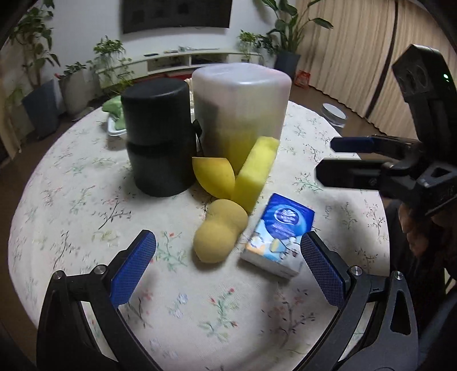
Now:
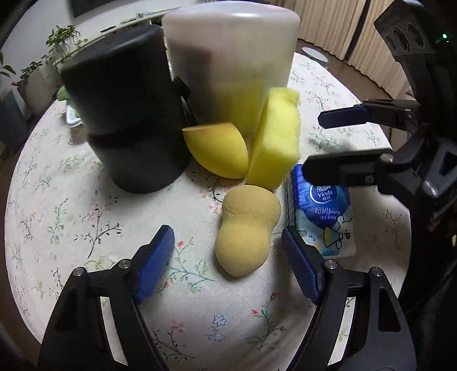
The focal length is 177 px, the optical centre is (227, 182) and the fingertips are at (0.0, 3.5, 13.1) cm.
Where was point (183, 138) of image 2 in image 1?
[191, 163]
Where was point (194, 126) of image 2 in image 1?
[201, 156]
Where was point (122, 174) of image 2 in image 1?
[143, 180]
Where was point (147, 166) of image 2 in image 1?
[163, 176]
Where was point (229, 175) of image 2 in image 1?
[219, 196]
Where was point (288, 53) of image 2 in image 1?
[279, 111]
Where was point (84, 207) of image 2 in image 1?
[107, 194]
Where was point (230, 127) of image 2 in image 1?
[225, 161]
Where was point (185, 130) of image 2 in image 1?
[193, 158]
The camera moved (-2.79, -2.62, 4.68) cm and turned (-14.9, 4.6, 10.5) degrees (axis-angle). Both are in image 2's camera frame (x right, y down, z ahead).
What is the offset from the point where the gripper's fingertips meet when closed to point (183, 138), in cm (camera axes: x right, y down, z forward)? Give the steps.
Same point in image 1: (191, 163)
Lens distortion: small
Corrected for the turn = (191, 163) rotated by (14.9, -4.6, -10.5) degrees = (166, 122)
Shift in x = 166 - 183 = -17 px
Pixels from centre = 166 - 227 = -61 px
Depth = (focal length * move right - pixels from centre * move ahead) / shift = (177 * (-2.79) - (-61) * 4.68) / (-17) = (-493.83 - (-285.48)) / (-17) = -208.35 / (-17) = 12.3 cm
Right of the camera ≈ -3.2 cm
Down from the camera ≈ -3.2 cm
From the fingertips = (right, down, depth) - fingertips = (-3.2, -3.2, 12.3) - (0.0, 3.5, 13.1) = (-3.2, -6.7, -0.8) cm
Is that point where the fingertips would close? no
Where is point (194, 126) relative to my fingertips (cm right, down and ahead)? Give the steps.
Same point in image 1: (201, 156)
Lens distortion: small
Corrected for the turn = (201, 156) rotated by (14.9, -4.6, -10.5) degrees = (175, 113)
Shift in x = 175 - 194 = -19 px
Pixels from centre = 175 - 227 = -52 px
Depth = (focal length * move right - pixels from centre * move ahead) / shift = (177 * (-2.79) - (-52) * 4.68) / (-19) = (-493.83 - (-243.36)) / (-19) = -250.47 / (-19) = 13.2 cm
Right of the camera ≈ -2.6 cm
Down from the camera ≈ -4.4 cm
From the fingertips = (right, down, depth) - fingertips = (-2.6, -4.4, 13.2) - (0.0, 3.5, 13.1) = (-2.6, -7.9, 0.1) cm
Is that point where the fingertips would close? no
